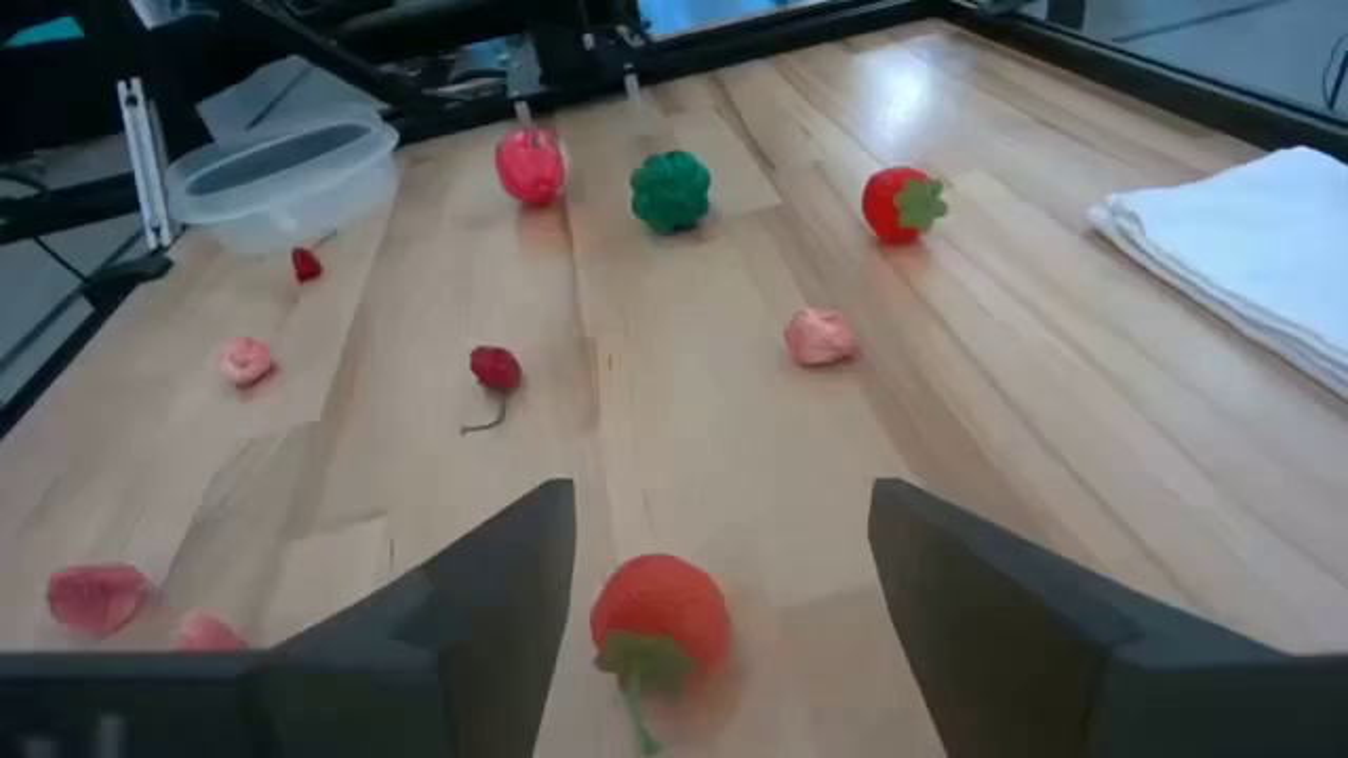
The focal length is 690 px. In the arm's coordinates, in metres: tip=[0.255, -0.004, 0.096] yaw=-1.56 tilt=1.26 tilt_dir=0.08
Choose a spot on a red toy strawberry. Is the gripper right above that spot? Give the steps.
Red toy strawberry: at (900, 198)
Where the gripper would land: below the image
Gap right in the image ≈ 0.092 m
Gap up in the image ≈ 0.254 m
Image right, in the arm's axes = (cos(yaw), sin(yaw)) = (cos(-1.56), sin(-1.56)) = (0.011, -1.000)
Image up, in the arm's axes = (-sin(yaw), cos(yaw)) = (1.000, 0.011)
Move = gap right · image right + gap up · image up = 0.092 · (0.011, -1.000) + 0.254 · (1.000, 0.011) = (0.255, -0.089) m
New position = tip + move = (0.255, -0.004) + (0.255, -0.089) = (0.510, -0.093) m
Distance to move = √(0.255² + (-0.089)²) = 0.270 m
Lined up (within 0.02 m)? 0.270 ≥ 0.02, so no
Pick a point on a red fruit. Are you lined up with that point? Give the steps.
Red fruit: at (531, 169)
Where the gripper would land: below the image
Gap right in the image ≈ -0.120 m
Gap up in the image ≈ 0.375 m
Image right, in the arm's axes = (cos(yaw), sin(yaw)) = (cos(-1.56), sin(-1.56)) = (0.011, -1.000)
Image up, in the arm's axes = (-sin(yaw), cos(yaw)) = (1.000, 0.011)
Move = gap right · image right + gap up · image up = -0.120 · (0.011, -1.000) + 0.375 · (1.000, 0.011) = (0.374, 0.124) m
New position = tip + move = (0.255, -0.004) + (0.374, 0.124) = (0.629, 0.120) m
Distance to move = √(0.374² + 0.124²) = 0.394 m
Lined up (within 0.02 m)? 0.394 ≥ 0.02, so no
